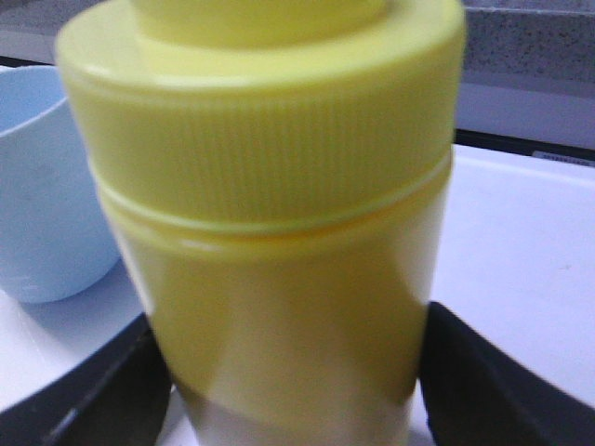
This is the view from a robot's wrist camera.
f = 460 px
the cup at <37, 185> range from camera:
16.5 centimetres.
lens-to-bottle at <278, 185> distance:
6.2 centimetres.
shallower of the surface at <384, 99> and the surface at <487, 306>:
The surface at <384, 99>.
